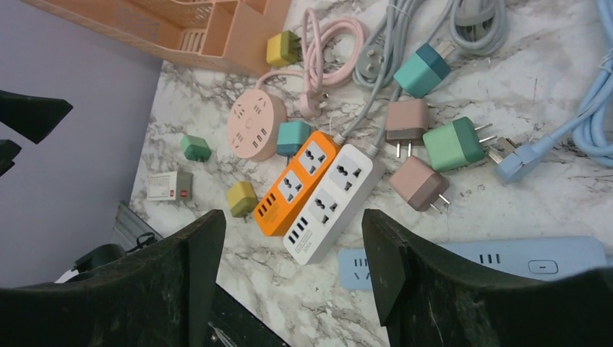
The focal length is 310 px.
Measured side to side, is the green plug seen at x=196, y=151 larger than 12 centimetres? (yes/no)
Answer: no
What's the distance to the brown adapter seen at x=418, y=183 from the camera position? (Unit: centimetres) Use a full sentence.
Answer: The brown adapter seen at x=418, y=183 lies at roughly 31.3 centimetres from the camera.
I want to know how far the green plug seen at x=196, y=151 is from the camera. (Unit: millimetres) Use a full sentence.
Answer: The z-distance from the camera to the green plug seen at x=196, y=151 is 559 millimetres.
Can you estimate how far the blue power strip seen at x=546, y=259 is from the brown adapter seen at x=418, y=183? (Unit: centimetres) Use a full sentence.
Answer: The brown adapter seen at x=418, y=183 and the blue power strip seen at x=546, y=259 are 11.9 centimetres apart.
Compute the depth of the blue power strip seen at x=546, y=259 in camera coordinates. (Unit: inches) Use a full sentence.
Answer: Relative to the camera, the blue power strip seen at x=546, y=259 sits at a depth of 9.6 inches.
